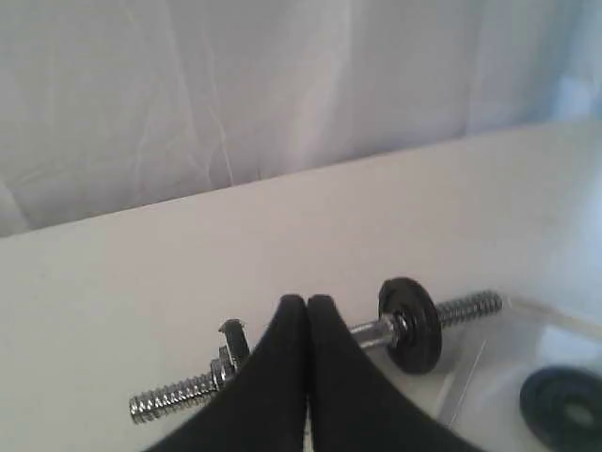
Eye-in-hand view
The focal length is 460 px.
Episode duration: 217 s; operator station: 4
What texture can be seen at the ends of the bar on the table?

The ends of the bar have ridged, screw-like threads.

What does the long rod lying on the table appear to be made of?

The rod appears to be made of metal.

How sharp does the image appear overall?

Somewhat soft and blurry.

Of the surface at (473, 343) and the surface at (372, 90), which one is farther from the camera?

the surface at (372, 90)

Estimate the distance between the camera and the black plate at (564, 408).

about 0.395 m

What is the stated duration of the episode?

The stated duration of the episode is 217 s.

